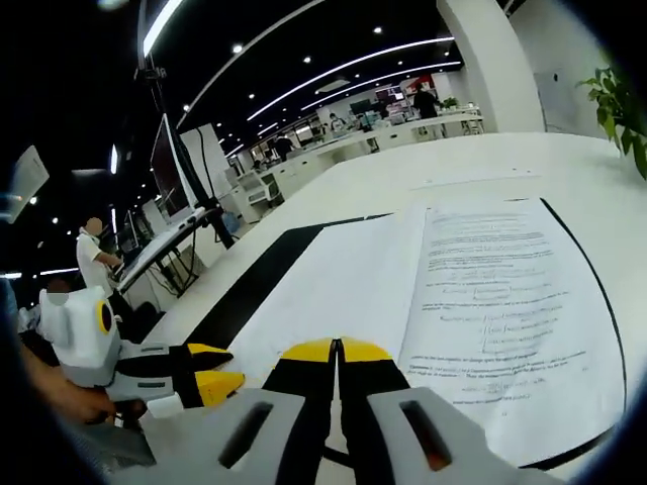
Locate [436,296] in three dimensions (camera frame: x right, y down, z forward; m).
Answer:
(0.084, 0.039, 0.155)

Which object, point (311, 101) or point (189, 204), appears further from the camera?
point (311, 101)

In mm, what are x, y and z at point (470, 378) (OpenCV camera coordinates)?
(82, 77, 89)

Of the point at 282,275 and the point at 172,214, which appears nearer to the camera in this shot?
the point at 282,275

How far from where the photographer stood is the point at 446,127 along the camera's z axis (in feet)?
11.562

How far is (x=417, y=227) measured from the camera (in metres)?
0.252

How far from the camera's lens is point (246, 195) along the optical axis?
321.4cm

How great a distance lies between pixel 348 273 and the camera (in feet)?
0.783

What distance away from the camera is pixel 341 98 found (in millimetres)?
5169

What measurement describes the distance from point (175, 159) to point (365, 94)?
6.605 m

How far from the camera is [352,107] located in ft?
15.732

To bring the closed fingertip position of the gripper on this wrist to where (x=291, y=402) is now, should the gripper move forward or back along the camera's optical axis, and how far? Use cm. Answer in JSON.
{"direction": "back", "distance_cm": 7.2}

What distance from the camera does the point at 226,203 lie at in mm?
3848

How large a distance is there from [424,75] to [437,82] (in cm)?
49.7

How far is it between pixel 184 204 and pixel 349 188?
418 millimetres

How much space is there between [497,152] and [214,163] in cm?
498.5

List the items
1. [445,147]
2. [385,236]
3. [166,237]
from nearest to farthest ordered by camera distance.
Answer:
[385,236] < [166,237] < [445,147]

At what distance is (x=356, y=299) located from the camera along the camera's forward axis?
7.72 inches

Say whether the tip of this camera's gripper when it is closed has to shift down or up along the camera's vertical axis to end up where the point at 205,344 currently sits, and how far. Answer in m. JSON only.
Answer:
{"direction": "down", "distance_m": 0.064}

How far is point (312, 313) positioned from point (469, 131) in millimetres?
4952

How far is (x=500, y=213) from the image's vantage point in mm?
200

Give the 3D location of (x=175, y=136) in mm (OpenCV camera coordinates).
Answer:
(-343, -244, 325)

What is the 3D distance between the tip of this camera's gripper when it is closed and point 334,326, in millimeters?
53

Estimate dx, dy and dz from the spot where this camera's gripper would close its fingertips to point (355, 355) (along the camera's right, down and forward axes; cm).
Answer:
(0.6, -1.5, -4.0)

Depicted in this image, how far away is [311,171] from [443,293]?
8.479ft

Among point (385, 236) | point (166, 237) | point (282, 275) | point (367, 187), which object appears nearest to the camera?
point (385, 236)

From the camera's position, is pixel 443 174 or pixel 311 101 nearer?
pixel 443 174
